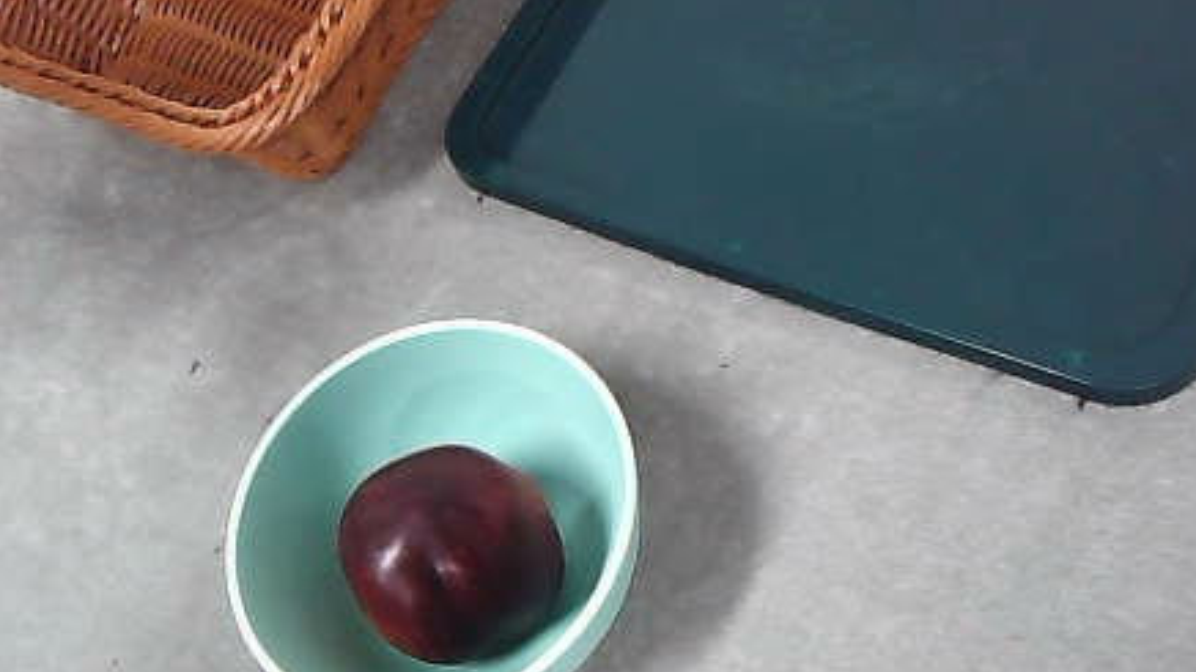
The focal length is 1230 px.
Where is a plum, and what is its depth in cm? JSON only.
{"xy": [445, 552], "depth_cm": 32.7}
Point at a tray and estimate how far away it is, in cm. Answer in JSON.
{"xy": [934, 91], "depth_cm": 39.9}
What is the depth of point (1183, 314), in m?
0.342
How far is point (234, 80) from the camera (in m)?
0.504
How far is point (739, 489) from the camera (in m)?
0.371
